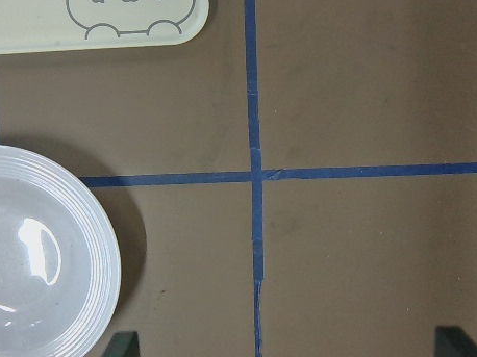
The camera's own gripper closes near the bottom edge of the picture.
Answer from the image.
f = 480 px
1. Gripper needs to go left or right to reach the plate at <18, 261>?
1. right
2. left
2. left
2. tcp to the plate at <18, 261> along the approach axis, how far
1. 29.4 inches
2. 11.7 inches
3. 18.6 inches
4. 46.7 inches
2. 11.7 inches
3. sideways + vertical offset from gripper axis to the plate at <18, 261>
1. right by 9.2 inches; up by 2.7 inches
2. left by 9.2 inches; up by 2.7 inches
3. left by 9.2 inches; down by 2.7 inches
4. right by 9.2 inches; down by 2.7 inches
3. left by 9.2 inches; down by 2.7 inches
